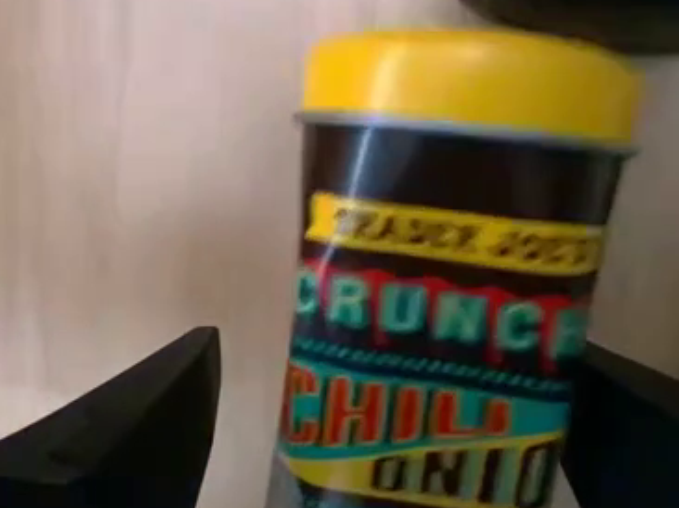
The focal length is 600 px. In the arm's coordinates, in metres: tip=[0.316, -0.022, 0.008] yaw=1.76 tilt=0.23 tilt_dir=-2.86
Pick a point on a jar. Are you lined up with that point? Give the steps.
Jar: pixel (397, 451)
Going straight down, the gripper lands at: (365, 357)
Offset right in the picture ≈ 0.002 m
Offset up in the picture ≈ -0.002 m
Picture right, in the arm's axes = (cos(yaw), sin(yaw)) = (cos(1.76), sin(1.76)) = (-0.188, 0.982)
Picture up, in the arm's axes = (-sin(yaw), cos(yaw)) = (-0.982, -0.188)
Move = offset right × picture right + offset up × picture up = 0.002 × (-0.188, 0.982) + (-0.002) × (-0.982, -0.188) = (0.002, 0.002) m
Target = tip + move = (0.316, -0.022) + (0.002, 0.002) = (0.318, -0.020) m
Distance to move = √(0.002² + 0.002²) = 0.003 m
Lined up (within 0.02 m)? 0.003 < 0.02, so yes
